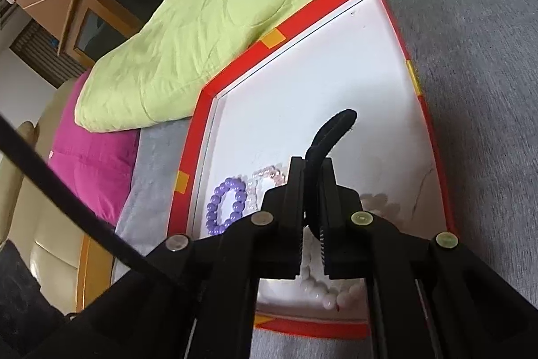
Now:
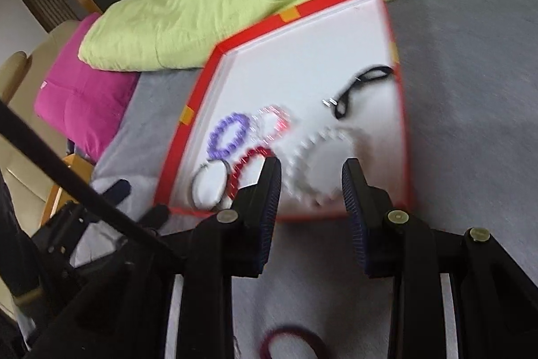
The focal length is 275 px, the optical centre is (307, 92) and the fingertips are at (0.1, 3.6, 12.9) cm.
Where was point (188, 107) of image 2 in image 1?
[180, 171]
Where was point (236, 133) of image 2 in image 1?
[233, 207]
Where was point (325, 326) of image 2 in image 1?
out of view
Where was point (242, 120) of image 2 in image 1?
[238, 187]
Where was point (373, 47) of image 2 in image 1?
[381, 60]
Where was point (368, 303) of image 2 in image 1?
out of view
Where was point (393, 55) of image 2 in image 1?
[410, 70]
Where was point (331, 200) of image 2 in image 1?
[354, 300]
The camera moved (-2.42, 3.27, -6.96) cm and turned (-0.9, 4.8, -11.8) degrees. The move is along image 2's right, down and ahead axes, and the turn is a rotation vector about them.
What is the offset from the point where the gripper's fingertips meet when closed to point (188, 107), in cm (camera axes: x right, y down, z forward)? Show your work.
Same point in image 1: (180, 171)
Lens distortion: too large to triangulate
Depth ≈ 34.4 cm
Right of the camera ≈ -16.0 cm
Down from the camera ≈ 2.0 cm
From the fingertips = (right, down, depth) − fingertips = (-16.0, 2.0, 34.4) − (0.1, 3.6, 12.9) = (-16.1, -1.6, 21.5) cm
If I closed now, would that point be between the fingertips? no
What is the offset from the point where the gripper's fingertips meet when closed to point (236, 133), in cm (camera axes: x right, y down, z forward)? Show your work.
Same point in image 1: (233, 207)
Lens distortion: too large to triangulate
Depth ≈ 28.2 cm
Right of the camera ≈ -7.6 cm
Down from the camera ≈ 4.3 cm
From the fingertips = (right, down, depth) − fingertips = (-7.6, 4.3, 28.2) − (0.1, 3.6, 12.9) = (-7.7, 0.7, 15.3) cm
If I closed now, would that point be between the fingertips? no
